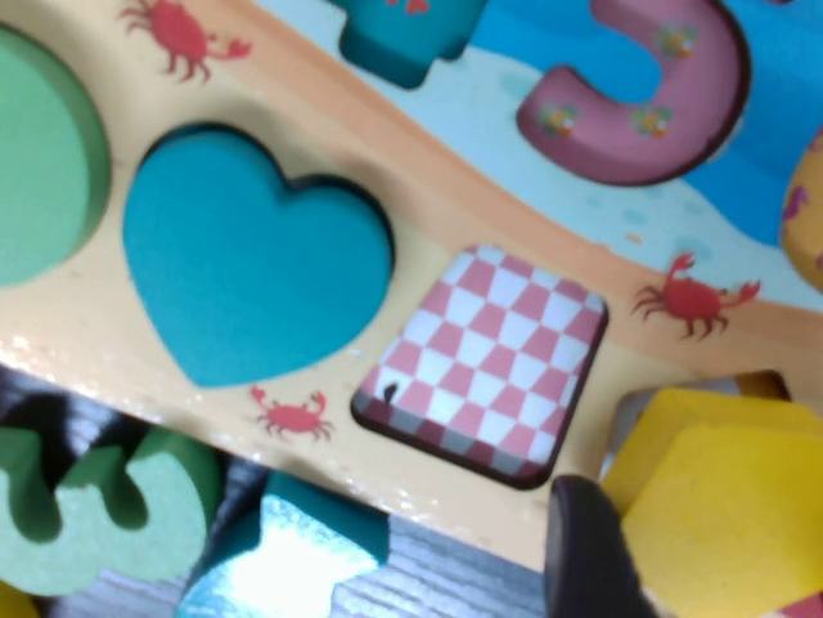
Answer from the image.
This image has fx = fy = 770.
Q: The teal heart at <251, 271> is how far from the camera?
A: Approximately 4.2 inches.
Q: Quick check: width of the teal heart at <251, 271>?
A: Approximately 1.4 inches.
